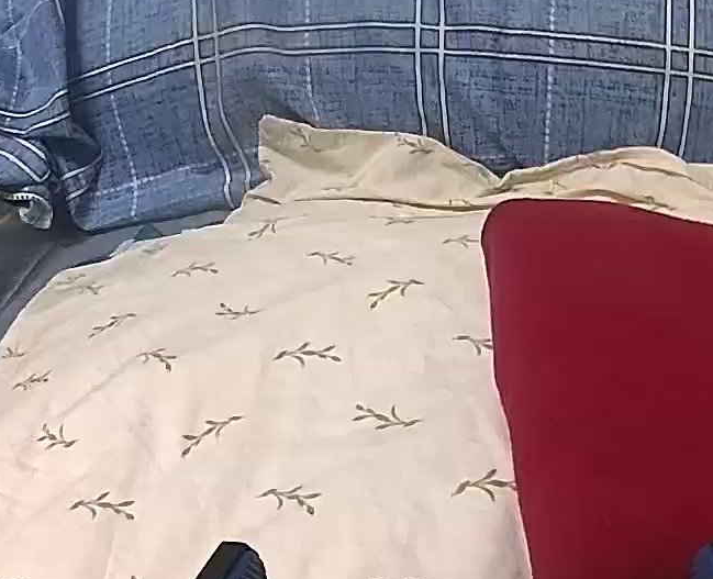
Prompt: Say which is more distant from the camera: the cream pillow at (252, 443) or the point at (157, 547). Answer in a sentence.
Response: The cream pillow at (252, 443) is the farther one.

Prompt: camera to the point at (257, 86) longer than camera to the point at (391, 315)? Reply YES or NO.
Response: YES.

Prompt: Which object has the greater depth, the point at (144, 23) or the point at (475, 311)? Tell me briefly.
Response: The point at (144, 23), by depth.

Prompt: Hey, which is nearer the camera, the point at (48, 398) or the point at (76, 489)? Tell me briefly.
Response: The point at (76, 489), by the look of it.

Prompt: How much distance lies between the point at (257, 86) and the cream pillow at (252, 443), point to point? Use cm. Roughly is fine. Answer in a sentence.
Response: My estimate is 25 centimeters.

